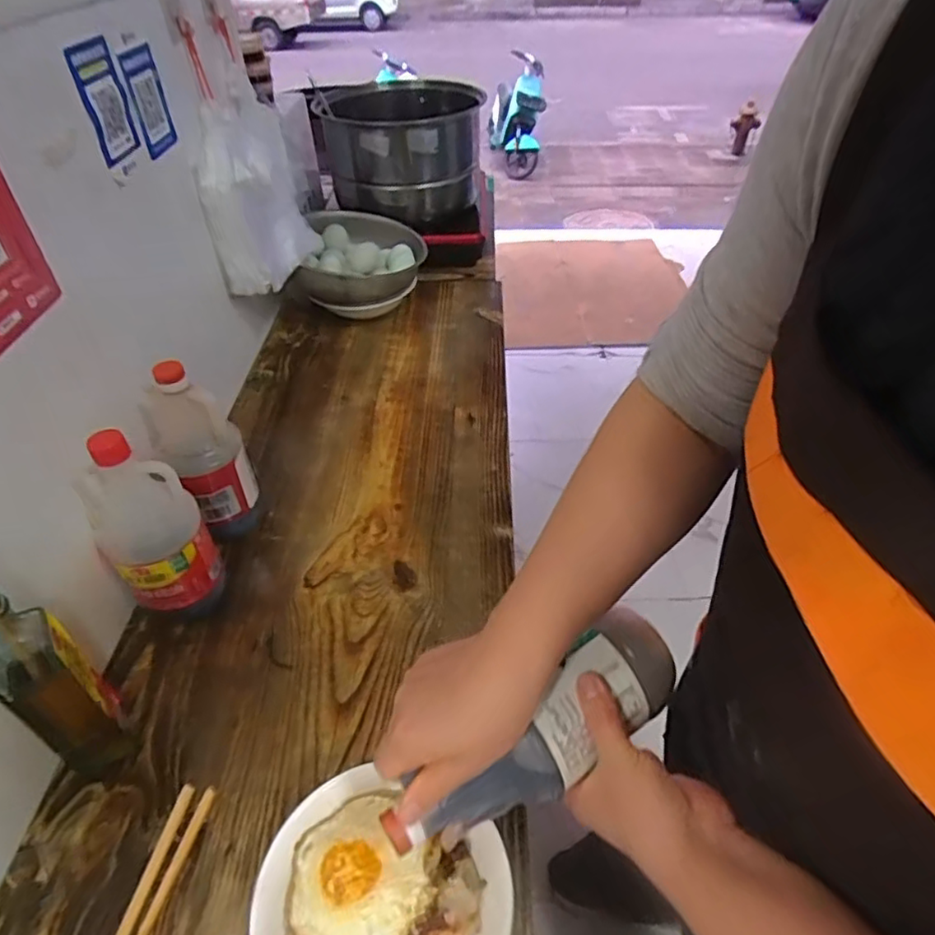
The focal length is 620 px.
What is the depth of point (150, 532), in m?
0.524
